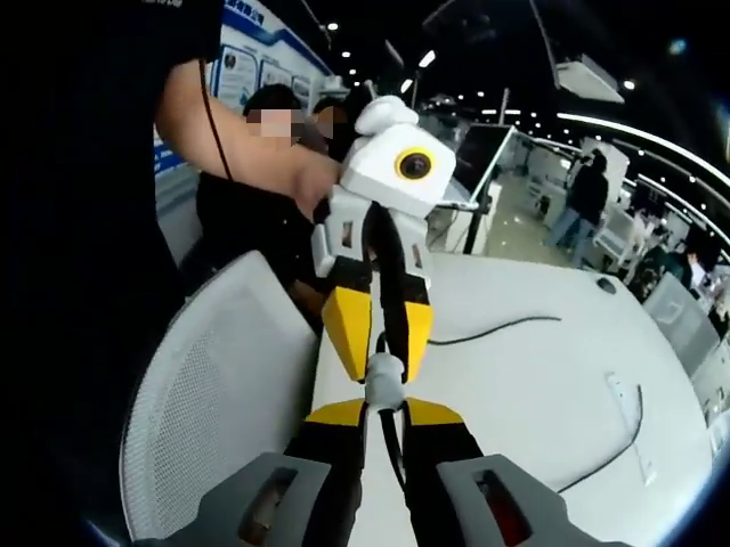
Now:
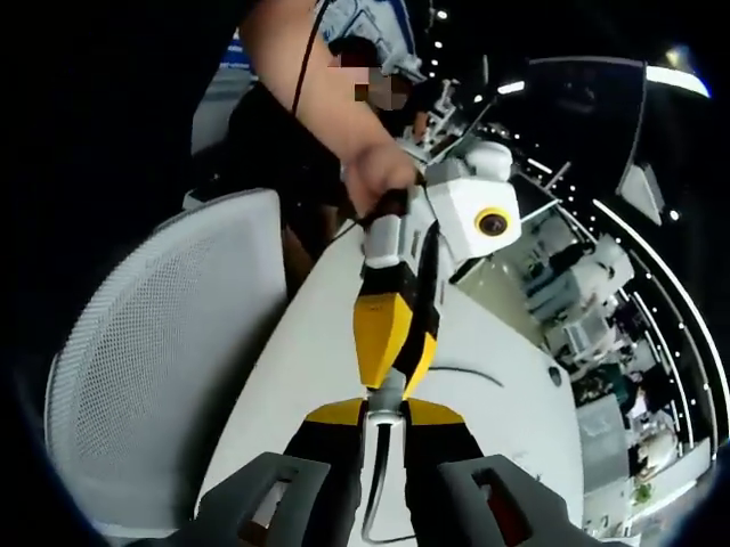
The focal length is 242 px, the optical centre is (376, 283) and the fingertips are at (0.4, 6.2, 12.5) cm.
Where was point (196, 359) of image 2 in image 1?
[254, 420]
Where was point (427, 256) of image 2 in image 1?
[375, 234]
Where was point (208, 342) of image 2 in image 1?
[258, 402]
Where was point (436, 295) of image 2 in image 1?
[407, 262]
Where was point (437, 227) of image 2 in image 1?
[377, 205]
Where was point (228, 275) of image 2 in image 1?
[251, 338]
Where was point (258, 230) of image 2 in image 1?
[259, 291]
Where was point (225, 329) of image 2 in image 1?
[270, 386]
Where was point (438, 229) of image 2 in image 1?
[380, 205]
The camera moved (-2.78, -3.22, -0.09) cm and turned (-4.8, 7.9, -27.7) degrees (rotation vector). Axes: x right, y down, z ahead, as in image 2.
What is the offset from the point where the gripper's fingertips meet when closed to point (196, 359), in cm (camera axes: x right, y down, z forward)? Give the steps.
In image 1: (254, 420)
Lens distortion: significant, but it mostly cancels in the depth
With the camera's turn undone = (254, 420) rotated by (4.8, -7.9, 27.7) degrees = (165, 323)
Parallax in y = 323 - 359 = -36 px
Pixels from centre = 323 - 283 = 40 px
Depth = (focal length · move down - pixels from centre · move ahead) / parallax = (242 · (-3.22) - 40 · (-0.09)) / (-36) = (-779.24 - (-3.6)) / (-36) = -775.64 / (-36) = 21.5 cm
Right of the camera ≈ -21.1 cm
Down from the camera ≈ 8.9 cm
Offset = (right, down, depth) - fingertips = (-21.1, 8.9, 21.5) - (0.4, 6.2, 12.5) = (-21.5, 2.7, 9.0) cm
If I closed now, would that point be between the fingertips? no
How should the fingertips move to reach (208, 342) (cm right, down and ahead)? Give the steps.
In image 1: (258, 402)
Lens distortion: too large to triangulate
Depth ≈ 23.7 cm
Right of the camera ≈ -20.6 cm
Down from the camera ≈ 7.2 cm
Offset = (right, down, depth) - fingertips = (-20.6, 7.2, 23.7) - (0.4, 6.2, 12.5) = (-21.0, 1.0, 11.2) cm
If I closed now, would that point be between the fingertips? no
